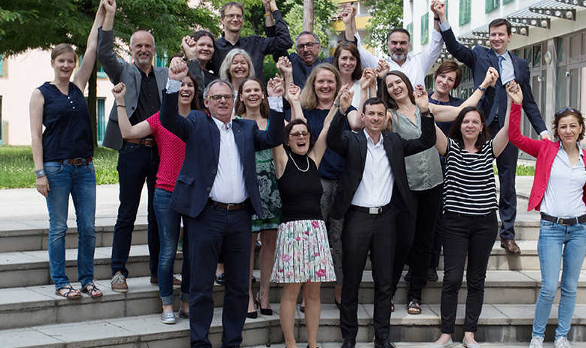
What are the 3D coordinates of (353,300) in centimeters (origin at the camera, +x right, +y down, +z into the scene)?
(46, 96, 597)

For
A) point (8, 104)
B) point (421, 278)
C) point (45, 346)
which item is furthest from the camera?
point (8, 104)

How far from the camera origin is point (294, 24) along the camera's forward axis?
5040 centimetres

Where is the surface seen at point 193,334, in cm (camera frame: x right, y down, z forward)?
(-69, 111, 547)

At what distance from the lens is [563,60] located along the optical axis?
65.4 ft

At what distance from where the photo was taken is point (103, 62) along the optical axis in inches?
235

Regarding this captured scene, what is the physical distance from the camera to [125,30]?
19.9m

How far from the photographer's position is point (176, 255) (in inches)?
248

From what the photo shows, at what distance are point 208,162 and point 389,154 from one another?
1424 millimetres

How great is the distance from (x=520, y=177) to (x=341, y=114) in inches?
318

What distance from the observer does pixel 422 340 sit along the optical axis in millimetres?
6319

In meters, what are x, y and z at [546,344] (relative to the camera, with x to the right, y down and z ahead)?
(2.03, 1.37, 6.22)

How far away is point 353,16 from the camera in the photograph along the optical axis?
6956 millimetres

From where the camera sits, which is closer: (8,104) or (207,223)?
(207,223)

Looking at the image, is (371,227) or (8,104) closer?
(371,227)

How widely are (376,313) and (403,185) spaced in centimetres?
100

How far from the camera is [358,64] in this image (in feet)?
21.4

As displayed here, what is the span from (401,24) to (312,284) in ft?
123

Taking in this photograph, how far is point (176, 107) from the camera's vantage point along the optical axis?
17.4 feet

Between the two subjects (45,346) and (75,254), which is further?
(75,254)

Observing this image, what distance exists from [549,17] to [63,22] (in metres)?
12.1

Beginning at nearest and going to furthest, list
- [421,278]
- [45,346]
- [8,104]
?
[45,346] < [421,278] < [8,104]

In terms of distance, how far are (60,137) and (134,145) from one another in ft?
1.84
